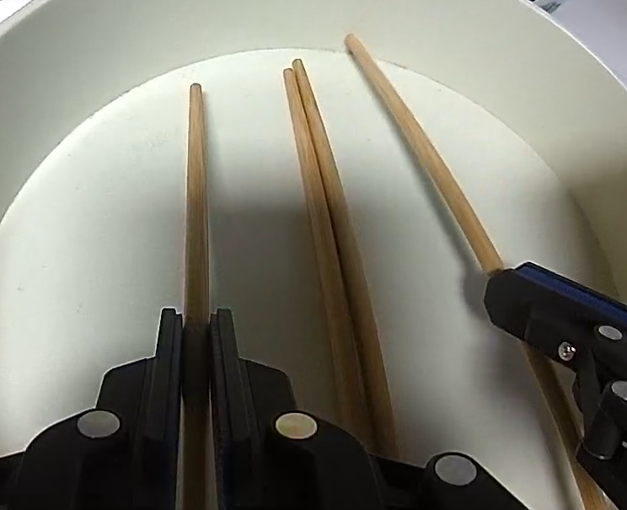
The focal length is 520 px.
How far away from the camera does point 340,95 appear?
21.0 cm

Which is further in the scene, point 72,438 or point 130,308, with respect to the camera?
point 130,308

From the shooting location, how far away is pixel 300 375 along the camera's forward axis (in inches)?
6.41

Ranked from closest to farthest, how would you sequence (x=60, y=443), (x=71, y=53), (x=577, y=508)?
(x=60, y=443), (x=71, y=53), (x=577, y=508)

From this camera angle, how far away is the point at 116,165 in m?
0.17

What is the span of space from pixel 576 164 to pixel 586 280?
5.2 centimetres

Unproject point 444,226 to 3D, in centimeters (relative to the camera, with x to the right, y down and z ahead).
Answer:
(5.2, -1.0, 20.1)

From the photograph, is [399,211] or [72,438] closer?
[72,438]

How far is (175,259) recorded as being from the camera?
166 mm

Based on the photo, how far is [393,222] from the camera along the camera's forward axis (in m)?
0.19

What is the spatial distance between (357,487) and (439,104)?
0.632 ft

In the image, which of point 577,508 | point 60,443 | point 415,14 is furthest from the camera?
point 415,14

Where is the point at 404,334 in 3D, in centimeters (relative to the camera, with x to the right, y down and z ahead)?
(3.2, 2.8, 17.8)

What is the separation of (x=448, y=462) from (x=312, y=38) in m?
0.18

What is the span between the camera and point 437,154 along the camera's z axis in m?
0.21

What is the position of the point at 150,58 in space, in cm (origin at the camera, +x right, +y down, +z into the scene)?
(-6.0, -7.4, 17.8)

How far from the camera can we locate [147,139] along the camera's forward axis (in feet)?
0.59

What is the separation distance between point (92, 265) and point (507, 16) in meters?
0.19

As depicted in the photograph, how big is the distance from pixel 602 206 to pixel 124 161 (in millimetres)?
209

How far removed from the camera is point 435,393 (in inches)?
6.83

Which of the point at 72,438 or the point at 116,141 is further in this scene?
the point at 116,141

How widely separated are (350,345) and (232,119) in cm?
9.5

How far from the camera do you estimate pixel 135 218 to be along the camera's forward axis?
0.17 meters
